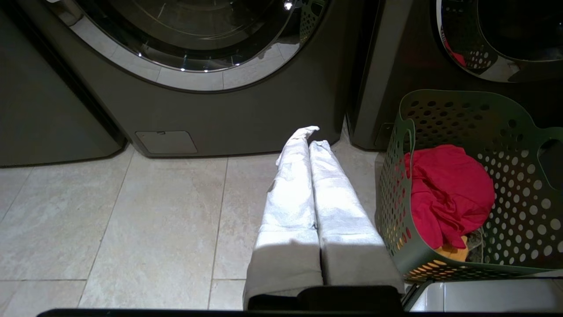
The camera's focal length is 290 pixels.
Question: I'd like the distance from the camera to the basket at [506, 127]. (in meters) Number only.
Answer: 0.656

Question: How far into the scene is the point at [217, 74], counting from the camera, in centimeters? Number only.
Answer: 66.2

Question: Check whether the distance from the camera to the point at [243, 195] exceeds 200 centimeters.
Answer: No

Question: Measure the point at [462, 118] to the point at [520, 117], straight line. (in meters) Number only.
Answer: 0.117

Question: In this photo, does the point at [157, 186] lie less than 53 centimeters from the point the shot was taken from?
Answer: No

